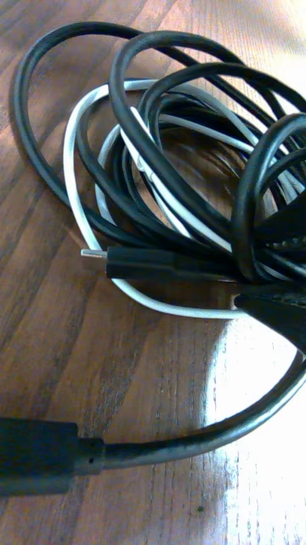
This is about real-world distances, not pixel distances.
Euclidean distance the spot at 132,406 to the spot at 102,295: 3.2 centimetres
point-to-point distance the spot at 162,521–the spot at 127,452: 1.8 centimetres
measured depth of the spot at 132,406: 7.4 centimetres
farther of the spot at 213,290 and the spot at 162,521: the spot at 213,290
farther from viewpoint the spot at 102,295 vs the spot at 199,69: the spot at 199,69
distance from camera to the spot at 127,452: 6.7 centimetres
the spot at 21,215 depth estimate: 8.4 centimetres
